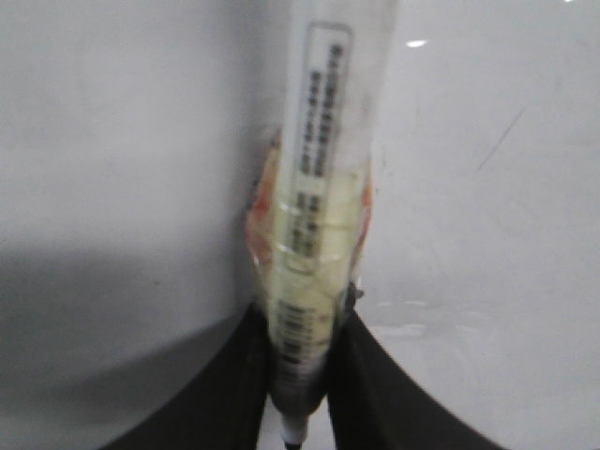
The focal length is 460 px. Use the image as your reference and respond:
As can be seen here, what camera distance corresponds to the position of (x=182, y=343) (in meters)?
0.119

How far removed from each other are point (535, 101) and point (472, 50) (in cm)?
2.1

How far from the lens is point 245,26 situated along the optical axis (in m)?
0.089

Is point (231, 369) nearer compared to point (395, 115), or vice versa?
point (231, 369)

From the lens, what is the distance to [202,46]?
0.292ft

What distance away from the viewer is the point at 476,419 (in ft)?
0.504

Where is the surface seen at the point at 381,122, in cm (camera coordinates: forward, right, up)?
(10.2, 1.8, 1.9)

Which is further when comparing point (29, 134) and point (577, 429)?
point (577, 429)

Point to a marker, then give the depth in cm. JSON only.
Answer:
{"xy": [314, 235], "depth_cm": 9.8}

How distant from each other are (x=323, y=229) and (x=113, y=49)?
0.054m

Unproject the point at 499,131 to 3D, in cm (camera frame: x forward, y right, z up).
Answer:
(10.8, 4.6, 1.7)

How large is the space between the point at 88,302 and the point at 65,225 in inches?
0.81

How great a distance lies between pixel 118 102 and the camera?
9.1cm

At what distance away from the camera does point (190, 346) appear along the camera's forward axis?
0.395 feet

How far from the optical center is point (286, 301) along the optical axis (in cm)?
10.1

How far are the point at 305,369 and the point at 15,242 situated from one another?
0.068 m

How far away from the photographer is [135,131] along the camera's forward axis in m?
0.094

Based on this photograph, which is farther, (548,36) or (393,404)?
(548,36)
